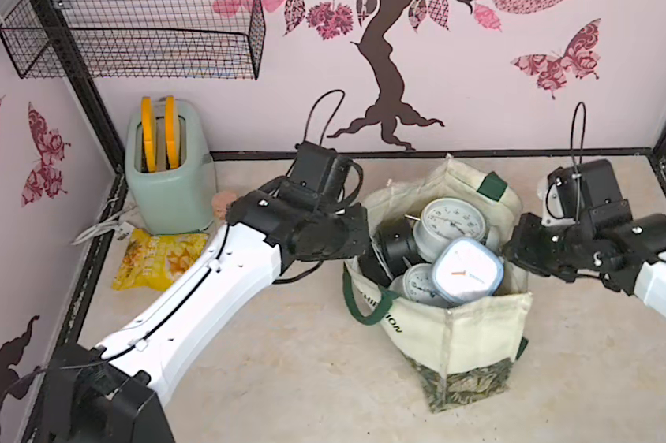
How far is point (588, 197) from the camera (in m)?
0.640
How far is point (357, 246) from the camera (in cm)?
74.0
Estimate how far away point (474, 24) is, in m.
1.061
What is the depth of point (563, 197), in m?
0.670
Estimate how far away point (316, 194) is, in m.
0.630
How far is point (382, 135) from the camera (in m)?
1.247
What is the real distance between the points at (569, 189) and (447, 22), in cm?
52.1
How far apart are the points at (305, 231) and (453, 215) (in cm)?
38.9
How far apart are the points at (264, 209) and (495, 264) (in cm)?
37.7
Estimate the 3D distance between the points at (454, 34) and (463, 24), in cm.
2.6
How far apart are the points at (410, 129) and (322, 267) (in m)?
0.577
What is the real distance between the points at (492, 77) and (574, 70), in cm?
16.3
